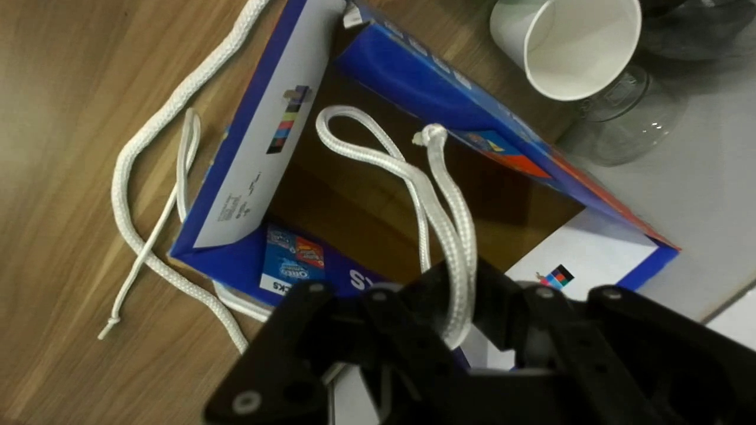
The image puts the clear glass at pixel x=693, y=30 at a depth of 365mm.
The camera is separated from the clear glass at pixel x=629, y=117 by 416mm.
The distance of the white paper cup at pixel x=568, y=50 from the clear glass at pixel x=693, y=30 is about 97mm.
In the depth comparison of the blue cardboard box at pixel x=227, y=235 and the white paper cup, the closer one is the blue cardboard box.
